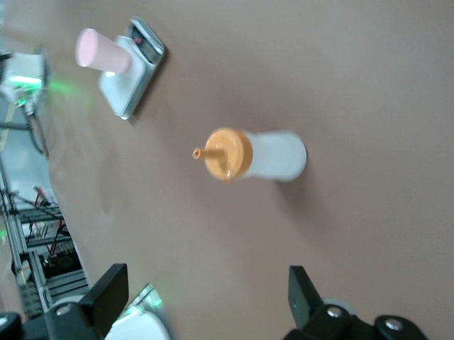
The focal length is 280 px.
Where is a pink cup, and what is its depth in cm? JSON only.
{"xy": [96, 52], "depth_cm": 54.4}
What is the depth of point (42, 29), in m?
1.037
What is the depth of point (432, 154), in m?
0.304
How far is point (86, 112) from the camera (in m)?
0.816
